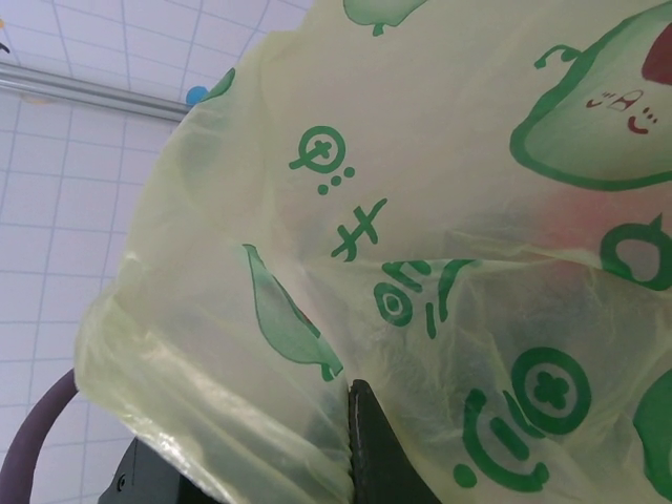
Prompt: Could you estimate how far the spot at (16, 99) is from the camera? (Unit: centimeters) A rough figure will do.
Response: About 70 centimeters.

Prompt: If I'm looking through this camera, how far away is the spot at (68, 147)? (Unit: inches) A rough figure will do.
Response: About 28 inches.

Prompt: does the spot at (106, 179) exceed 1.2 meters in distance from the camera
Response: No.

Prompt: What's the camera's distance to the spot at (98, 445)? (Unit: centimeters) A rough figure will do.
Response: About 67 centimeters.

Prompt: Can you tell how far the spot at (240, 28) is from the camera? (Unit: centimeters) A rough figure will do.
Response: About 60 centimeters.

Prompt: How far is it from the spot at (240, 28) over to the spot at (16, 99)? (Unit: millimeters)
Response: About 428 millimeters.

